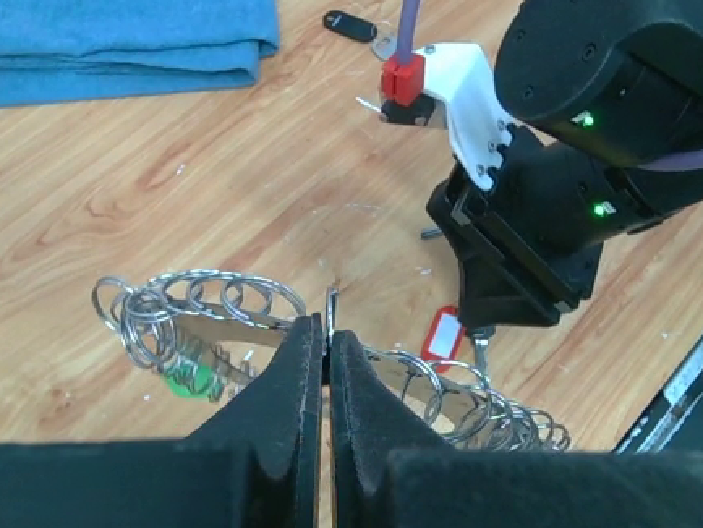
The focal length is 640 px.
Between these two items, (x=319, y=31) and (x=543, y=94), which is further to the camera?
(x=319, y=31)

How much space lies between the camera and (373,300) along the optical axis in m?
0.441

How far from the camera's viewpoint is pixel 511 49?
0.245m

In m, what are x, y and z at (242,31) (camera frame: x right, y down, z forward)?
(-0.086, -0.183, 0.493)

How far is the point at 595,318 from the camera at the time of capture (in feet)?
1.474

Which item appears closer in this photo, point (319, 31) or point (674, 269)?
point (674, 269)

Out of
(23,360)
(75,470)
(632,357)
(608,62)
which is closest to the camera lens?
(75,470)

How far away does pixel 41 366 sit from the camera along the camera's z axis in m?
0.406

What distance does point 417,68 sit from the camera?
300mm

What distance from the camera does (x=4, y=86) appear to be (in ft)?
1.566

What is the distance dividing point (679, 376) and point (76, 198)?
0.443 m

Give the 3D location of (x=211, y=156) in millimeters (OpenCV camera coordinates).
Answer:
(-106, -81, 475)

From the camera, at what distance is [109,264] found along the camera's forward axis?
0.436 m

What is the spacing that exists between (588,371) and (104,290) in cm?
33.5

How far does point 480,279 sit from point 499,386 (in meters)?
0.096

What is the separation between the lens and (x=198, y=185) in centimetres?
46.4

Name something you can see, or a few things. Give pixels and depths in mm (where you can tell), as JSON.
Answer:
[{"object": "keyring", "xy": [190, 308]}, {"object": "black-tagged key", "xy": [352, 26], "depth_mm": 526}, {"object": "green tag", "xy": [187, 383]}]

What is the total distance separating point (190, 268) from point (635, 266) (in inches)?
12.65
